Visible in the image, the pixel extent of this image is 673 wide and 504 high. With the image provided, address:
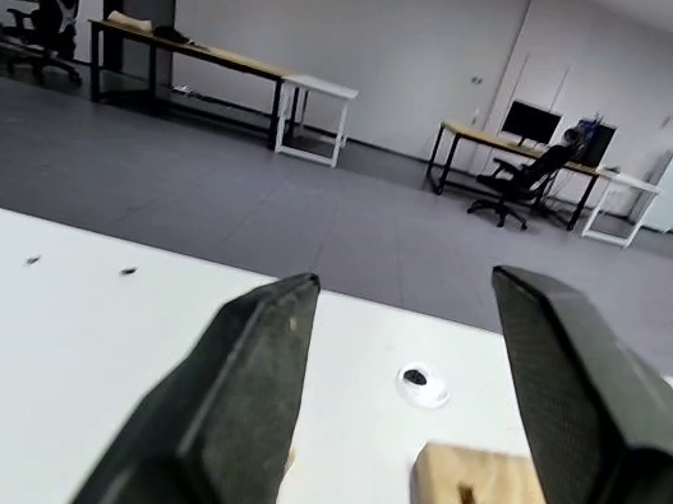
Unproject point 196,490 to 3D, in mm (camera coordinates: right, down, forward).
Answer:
(-19, 32, 53)

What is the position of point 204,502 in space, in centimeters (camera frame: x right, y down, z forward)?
(-1.8, 3.5, 5.4)

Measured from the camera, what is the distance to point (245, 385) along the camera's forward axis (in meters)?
0.062

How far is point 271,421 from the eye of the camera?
70mm

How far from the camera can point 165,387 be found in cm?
6.0

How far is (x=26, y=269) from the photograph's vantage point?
0.446m

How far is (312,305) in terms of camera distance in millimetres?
94

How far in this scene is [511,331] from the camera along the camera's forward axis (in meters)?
0.083

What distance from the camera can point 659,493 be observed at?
0.046 metres

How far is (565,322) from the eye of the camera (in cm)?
6.2

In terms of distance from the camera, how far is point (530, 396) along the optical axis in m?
0.073

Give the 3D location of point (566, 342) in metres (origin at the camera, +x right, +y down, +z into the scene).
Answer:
(0.037, 0.015, 0.059)
